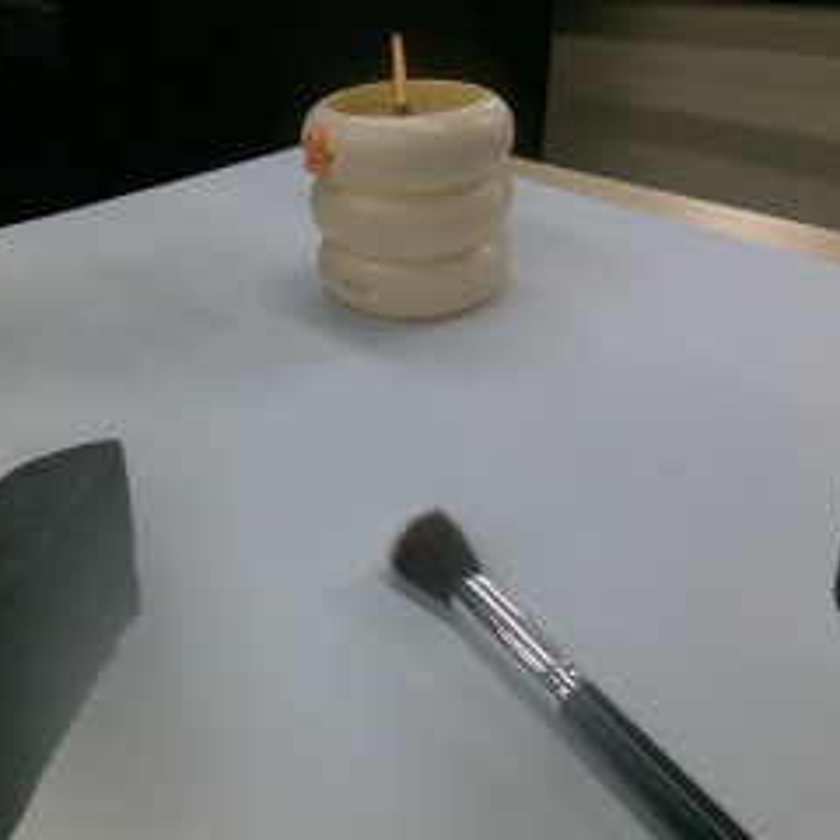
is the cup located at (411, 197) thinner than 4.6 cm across nope
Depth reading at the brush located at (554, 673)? It's roughly 19.6 cm from the lens.
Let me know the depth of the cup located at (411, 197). Looks like 34.7 cm.
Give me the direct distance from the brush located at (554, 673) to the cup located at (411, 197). Approximately 22.8 cm.
